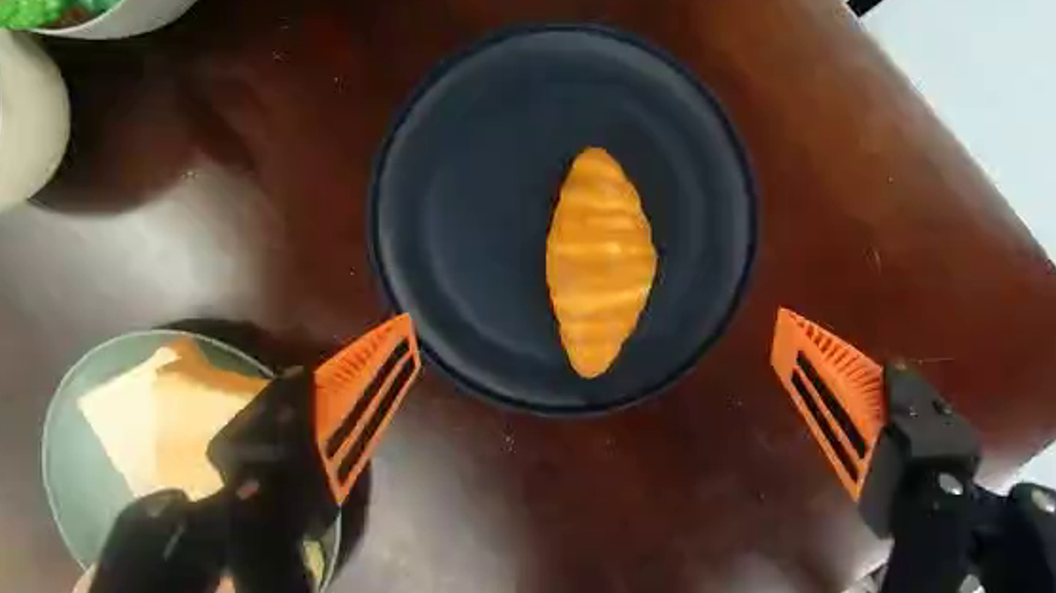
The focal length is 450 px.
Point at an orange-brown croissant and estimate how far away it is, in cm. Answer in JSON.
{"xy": [600, 260], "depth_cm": 26.6}
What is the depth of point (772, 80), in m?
0.297
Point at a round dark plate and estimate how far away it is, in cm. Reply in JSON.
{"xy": [465, 216], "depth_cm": 31.4}
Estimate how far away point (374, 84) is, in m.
0.318
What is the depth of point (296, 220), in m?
0.330
